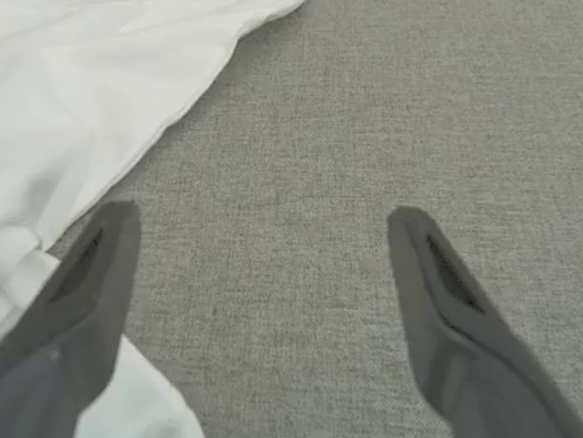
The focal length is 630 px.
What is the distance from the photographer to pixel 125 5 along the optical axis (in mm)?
281

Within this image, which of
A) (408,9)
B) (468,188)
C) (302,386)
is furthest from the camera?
(408,9)

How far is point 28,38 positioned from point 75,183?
0.088 metres

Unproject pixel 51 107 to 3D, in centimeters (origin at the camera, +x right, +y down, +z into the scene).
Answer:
(-8.8, -4.0, 21.9)

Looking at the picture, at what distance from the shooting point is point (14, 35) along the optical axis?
26.8 centimetres

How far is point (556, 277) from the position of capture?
19.6 cm

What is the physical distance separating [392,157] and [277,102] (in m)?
0.051

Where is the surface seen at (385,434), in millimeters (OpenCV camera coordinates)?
(24, 56, 170)

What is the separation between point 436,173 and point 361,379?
0.080 metres

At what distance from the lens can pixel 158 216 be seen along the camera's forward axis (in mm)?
212

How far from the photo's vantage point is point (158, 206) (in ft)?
0.704

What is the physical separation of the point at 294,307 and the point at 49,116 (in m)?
0.111

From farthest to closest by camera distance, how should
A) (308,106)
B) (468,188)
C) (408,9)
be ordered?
(408,9) > (308,106) > (468,188)

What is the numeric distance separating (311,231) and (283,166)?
3.0cm

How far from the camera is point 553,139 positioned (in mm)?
229

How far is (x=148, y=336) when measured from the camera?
186 millimetres

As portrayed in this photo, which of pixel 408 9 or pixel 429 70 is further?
pixel 408 9

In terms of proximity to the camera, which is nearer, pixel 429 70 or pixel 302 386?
pixel 302 386

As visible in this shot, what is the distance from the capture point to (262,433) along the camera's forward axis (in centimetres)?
17.1

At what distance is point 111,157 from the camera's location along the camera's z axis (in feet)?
0.723

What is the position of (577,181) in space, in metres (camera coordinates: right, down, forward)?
(0.096, -0.013, 0.218)

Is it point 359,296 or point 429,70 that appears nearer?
point 359,296
